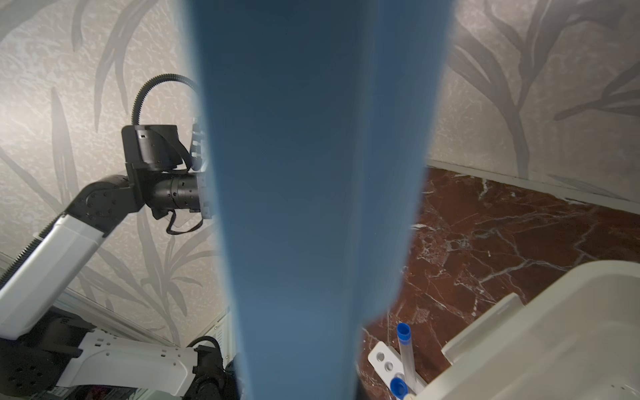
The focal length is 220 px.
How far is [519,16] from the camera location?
32.8cm

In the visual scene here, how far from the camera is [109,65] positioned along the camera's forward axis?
524mm

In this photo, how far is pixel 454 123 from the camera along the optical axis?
21.71 inches

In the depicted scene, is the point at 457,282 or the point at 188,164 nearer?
the point at 188,164

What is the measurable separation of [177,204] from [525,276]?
563 mm

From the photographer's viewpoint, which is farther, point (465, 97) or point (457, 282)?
point (465, 97)

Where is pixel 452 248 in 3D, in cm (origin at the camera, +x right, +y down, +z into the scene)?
(28.8, 9.1, 46.0)

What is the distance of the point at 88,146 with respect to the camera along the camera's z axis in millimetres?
554

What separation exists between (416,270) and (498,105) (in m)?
0.342

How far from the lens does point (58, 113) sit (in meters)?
0.519

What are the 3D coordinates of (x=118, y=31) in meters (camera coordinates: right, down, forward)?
(-0.438, -0.363, 0.511)

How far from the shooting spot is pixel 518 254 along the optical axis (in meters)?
0.386

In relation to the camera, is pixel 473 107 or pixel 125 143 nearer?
pixel 125 143

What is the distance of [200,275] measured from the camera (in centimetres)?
75.3

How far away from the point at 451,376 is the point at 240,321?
0.738 ft

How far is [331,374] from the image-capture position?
69 mm

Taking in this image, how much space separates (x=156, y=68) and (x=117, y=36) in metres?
0.087
